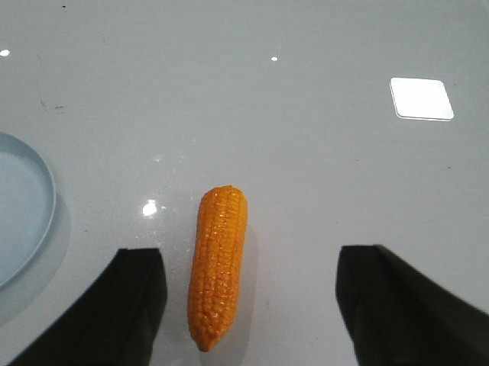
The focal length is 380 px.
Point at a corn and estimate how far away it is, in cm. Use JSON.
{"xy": [223, 211], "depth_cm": 32.1}
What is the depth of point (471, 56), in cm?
52.5
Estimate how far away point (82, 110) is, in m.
0.450
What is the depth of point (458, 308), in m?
0.079
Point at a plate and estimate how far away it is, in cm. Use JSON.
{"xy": [27, 191], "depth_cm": 38.1}
